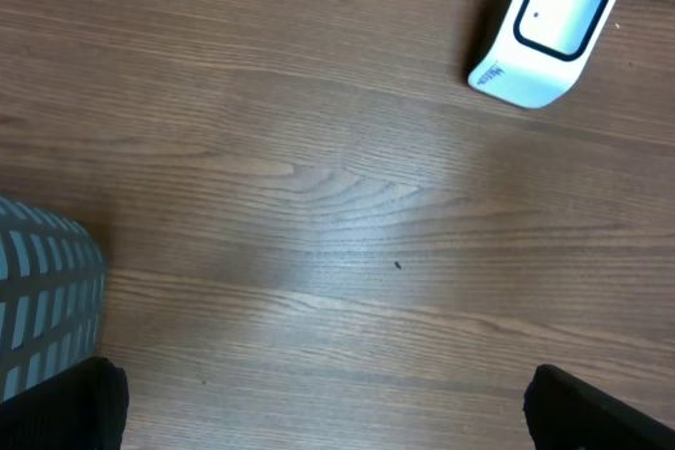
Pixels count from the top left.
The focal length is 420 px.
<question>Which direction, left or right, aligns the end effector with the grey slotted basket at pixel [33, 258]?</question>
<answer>left</answer>
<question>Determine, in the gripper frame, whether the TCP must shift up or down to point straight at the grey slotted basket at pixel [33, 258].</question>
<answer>down</answer>
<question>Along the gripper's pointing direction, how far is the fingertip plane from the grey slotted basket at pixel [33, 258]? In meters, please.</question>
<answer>0.121 meters</answer>
